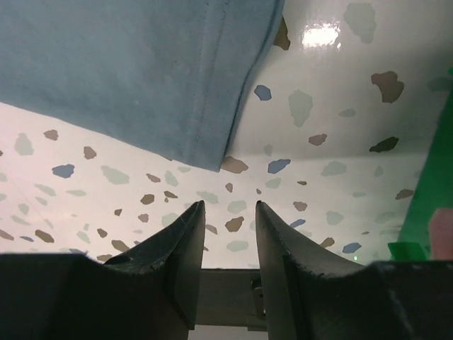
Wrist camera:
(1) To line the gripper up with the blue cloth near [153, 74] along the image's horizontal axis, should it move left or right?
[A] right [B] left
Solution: B
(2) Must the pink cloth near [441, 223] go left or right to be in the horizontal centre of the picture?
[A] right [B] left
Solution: B
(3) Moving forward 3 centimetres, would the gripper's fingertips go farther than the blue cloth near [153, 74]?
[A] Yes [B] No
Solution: B
